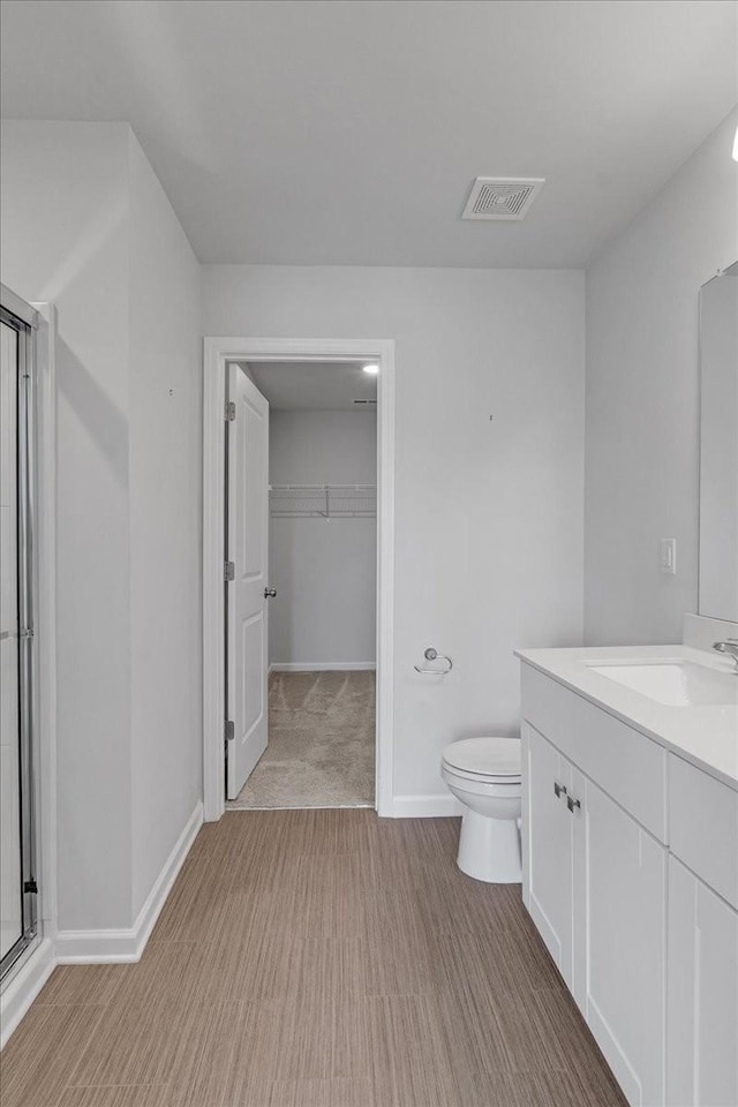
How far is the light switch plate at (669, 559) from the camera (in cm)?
220.9
